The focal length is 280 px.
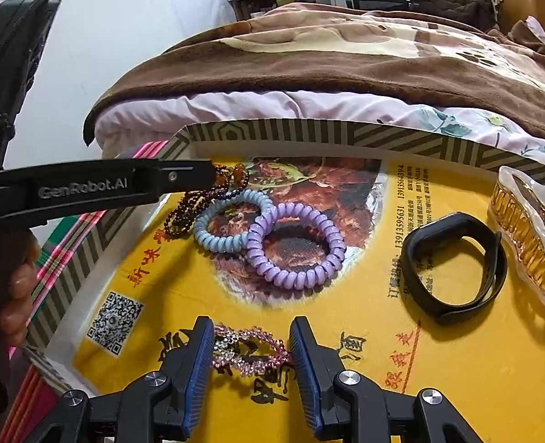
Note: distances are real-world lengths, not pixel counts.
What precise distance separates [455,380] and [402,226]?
9.4 centimetres

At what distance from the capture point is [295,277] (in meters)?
0.139

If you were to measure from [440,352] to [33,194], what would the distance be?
17.5cm

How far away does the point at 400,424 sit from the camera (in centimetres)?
5.8

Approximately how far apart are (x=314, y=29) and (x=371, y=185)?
709mm

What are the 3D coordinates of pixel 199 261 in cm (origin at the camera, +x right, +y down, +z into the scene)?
(-4.5, 2.4, 16.9)

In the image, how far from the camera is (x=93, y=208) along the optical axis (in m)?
0.084

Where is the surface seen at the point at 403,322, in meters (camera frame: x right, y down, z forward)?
(0.065, 0.046, 0.119)

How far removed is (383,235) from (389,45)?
70.6 centimetres

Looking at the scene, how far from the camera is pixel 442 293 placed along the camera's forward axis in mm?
124

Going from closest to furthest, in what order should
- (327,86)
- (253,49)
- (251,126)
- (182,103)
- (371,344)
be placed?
(371,344)
(251,126)
(327,86)
(182,103)
(253,49)

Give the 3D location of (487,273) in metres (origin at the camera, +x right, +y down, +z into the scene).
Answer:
(0.117, 0.023, 0.116)

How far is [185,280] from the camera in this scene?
161 mm

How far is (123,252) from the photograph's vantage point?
7.43 inches

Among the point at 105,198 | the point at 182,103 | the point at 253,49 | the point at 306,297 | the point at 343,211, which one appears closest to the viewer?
the point at 105,198

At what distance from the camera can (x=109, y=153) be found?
60.9 centimetres

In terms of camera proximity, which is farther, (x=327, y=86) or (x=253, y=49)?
(x=253, y=49)

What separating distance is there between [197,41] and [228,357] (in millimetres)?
885

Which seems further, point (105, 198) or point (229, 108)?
point (229, 108)

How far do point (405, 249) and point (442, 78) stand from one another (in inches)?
20.59

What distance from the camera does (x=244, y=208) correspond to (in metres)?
0.193

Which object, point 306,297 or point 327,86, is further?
point 327,86

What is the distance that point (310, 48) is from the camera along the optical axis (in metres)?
0.615
